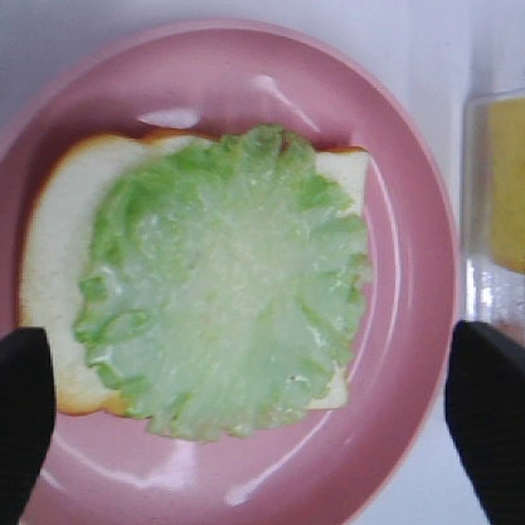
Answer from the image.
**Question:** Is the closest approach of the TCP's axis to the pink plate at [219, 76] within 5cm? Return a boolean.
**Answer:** true

